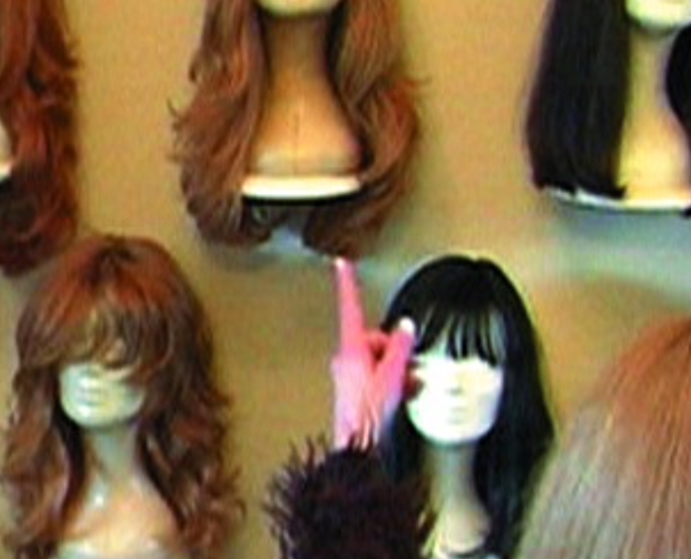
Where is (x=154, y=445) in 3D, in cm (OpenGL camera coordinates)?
(-20, -17, -209)

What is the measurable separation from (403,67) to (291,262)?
9.5 inches

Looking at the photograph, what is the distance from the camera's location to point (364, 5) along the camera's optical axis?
2.06 m

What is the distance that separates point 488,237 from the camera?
2.17m

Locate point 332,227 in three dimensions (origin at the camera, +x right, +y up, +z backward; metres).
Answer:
(-0.01, 0.05, -2.12)

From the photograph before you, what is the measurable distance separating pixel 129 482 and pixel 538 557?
0.77 m

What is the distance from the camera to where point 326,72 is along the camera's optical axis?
6.83ft

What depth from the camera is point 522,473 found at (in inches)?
82.2

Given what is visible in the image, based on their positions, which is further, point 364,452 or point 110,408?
point 110,408

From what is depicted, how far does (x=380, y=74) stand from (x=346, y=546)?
25.5 inches

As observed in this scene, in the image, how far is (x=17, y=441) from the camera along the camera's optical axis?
210 centimetres

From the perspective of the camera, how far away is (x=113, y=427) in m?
2.06

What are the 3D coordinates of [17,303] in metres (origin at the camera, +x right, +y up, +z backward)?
(-0.35, -0.03, -2.17)

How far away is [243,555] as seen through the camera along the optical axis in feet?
7.25

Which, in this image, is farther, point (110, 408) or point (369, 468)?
point (110, 408)

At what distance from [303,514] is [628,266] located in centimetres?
69

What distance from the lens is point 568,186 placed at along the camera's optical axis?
205 centimetres

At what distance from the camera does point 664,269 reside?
7.15 ft

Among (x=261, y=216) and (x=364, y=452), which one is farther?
(x=261, y=216)

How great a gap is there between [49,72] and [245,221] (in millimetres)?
249

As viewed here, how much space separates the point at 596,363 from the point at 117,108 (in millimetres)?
582
